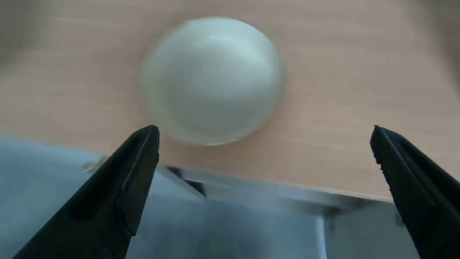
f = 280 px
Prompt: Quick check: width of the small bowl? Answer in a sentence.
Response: The small bowl is approximately 0.147 m in width.

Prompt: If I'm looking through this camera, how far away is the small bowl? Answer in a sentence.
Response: The small bowl has a depth from the camera of 0.314 m.

